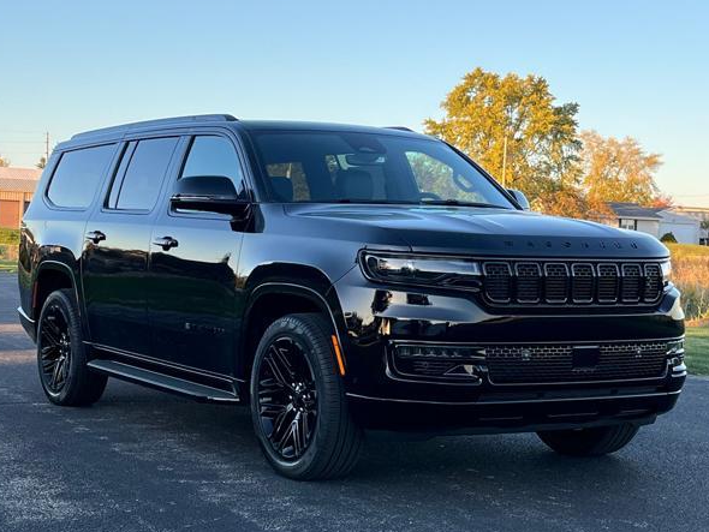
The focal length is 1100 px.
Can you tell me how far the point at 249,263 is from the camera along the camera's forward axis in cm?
605

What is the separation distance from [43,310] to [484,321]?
14.7ft

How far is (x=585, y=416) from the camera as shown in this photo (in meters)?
5.47

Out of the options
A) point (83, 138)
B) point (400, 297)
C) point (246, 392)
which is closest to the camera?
point (400, 297)

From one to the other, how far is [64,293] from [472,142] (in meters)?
71.3

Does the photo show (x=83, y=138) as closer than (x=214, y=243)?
No

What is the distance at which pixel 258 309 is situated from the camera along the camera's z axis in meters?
6.09

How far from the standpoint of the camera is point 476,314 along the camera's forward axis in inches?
202

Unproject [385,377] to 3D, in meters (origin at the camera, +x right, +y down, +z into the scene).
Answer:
(0.15, 0.53, 5.20)

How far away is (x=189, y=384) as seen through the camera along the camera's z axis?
6681 mm

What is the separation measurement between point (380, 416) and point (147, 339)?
230 centimetres

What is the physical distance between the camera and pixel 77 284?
7.98m

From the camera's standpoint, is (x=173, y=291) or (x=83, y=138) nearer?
(x=173, y=291)

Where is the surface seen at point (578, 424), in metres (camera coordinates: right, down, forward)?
(1.12, 0.79, 5.51)

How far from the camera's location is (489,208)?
6.83 m

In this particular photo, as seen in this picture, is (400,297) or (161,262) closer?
(400,297)

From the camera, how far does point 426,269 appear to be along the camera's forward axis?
5169mm

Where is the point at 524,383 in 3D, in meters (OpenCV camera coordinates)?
(0.81, 0.56, 5.25)

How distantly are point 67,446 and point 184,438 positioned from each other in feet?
2.45

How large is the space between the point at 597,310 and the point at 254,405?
192 cm

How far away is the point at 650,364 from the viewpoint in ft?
18.5

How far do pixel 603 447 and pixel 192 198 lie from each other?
2.85m

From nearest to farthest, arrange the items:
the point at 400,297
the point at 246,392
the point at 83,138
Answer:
the point at 400,297 < the point at 246,392 < the point at 83,138
